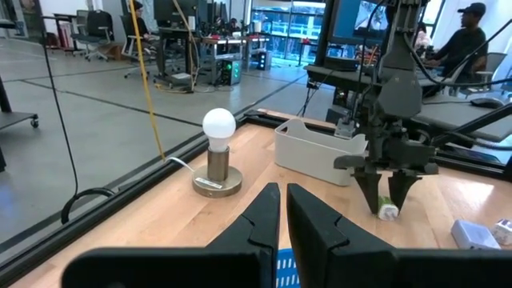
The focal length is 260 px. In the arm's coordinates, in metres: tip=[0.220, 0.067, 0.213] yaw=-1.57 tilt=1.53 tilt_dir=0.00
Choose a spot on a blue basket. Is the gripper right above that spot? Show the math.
Blue basket: pixel (286, 274)
Going straight down, the gripper lands: below the picture
Gap right in the picture: about 0.040 m
Gap up in the picture: about 0.133 m
Picture right, in the arm's axes = (cos(yaw), sin(yaw)) = (cos(-1.57), sin(-1.57)) = (0.001, -1.000)
Picture up, in the arm's axes = (-sin(yaw), cos(yaw)) = (1.000, 0.001)
Move = gap right * picture right + gap up * picture up = 0.040 * (0.001, -1.000) + 0.133 * (1.000, 0.001) = (0.133, -0.040) m
Target = tip + move = (0.220, 0.067) + (0.133, -0.040) = (0.353, 0.027) m
Length of the move = sqrt(0.133^2 + (-0.040)^2) = 0.139 m
Lined up (within 0.02 m)? 0.139 >= 0.02, so no
